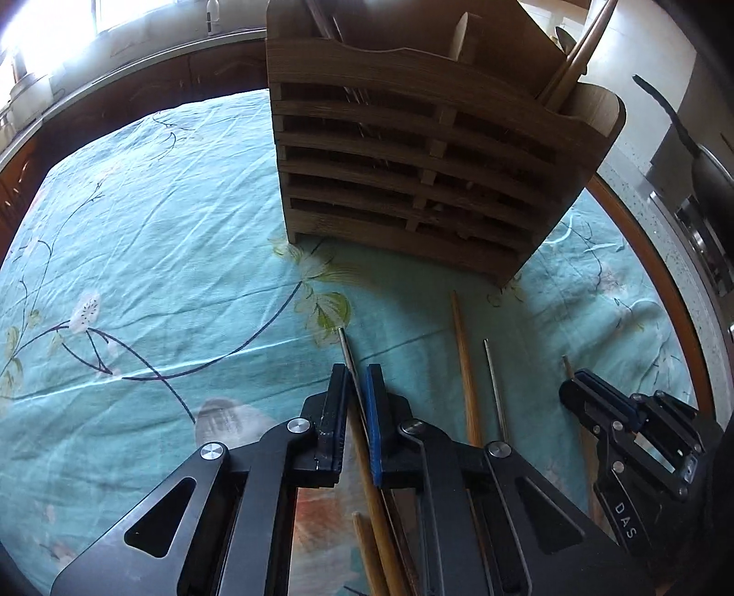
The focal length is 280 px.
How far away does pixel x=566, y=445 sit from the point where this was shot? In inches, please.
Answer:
Along the camera's viewing axis, pixel x=566, y=445 is 4.5 inches out.
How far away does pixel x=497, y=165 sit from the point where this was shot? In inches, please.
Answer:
Along the camera's viewing axis, pixel x=497, y=165 is 4.0 inches out.
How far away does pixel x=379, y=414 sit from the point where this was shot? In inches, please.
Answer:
Along the camera's viewing axis, pixel x=379, y=414 is 3.5 inches out.
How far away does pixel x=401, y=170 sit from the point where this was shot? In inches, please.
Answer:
Along the camera's viewing axis, pixel x=401, y=170 is 4.6 inches out.
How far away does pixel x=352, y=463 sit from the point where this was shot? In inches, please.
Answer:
Along the camera's viewing axis, pixel x=352, y=463 is 4.2 inches out.
